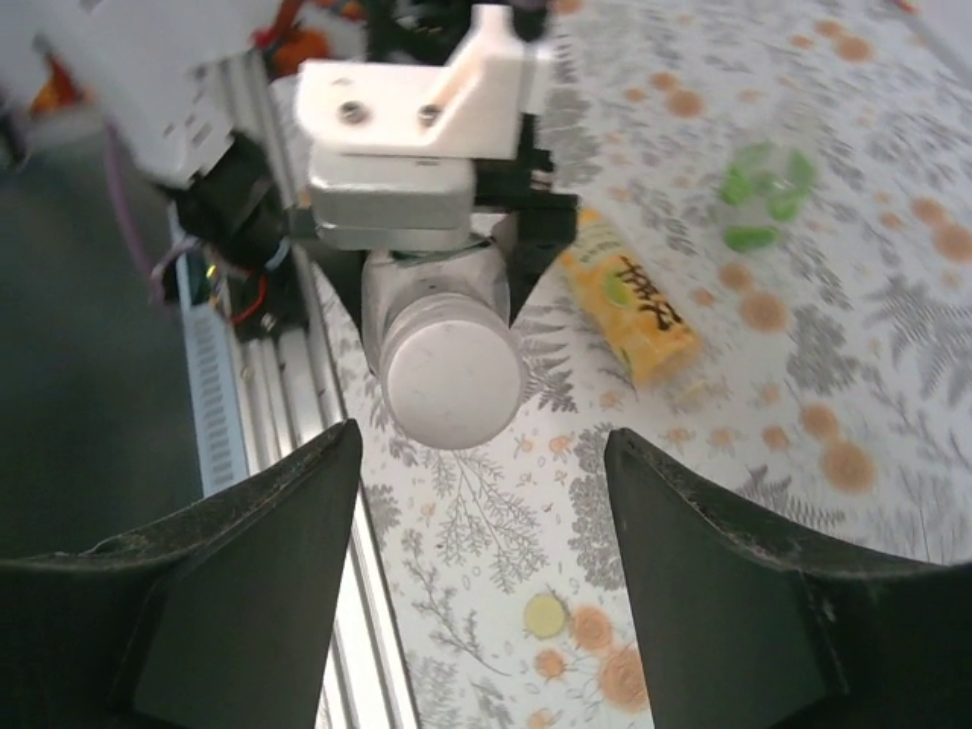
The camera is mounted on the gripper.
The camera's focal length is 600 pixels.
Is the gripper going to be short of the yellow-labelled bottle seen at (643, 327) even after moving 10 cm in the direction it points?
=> Yes.
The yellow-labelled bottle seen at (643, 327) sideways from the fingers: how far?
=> About 12.1 cm right, I think.
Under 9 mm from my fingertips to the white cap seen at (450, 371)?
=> No.
